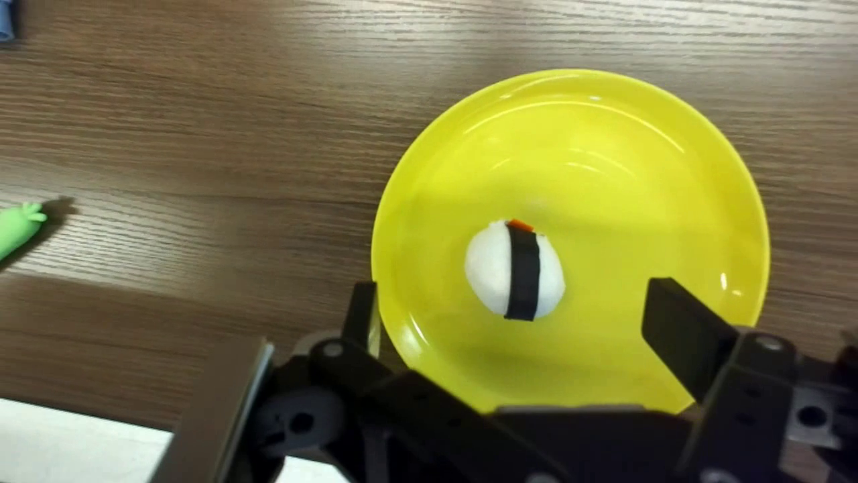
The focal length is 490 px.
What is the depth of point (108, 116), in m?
0.287
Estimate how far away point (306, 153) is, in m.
0.271
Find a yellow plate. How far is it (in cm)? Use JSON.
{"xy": [617, 202], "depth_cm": 24.8}
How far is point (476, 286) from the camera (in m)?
0.249
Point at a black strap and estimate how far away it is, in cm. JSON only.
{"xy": [524, 273], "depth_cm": 23.2}
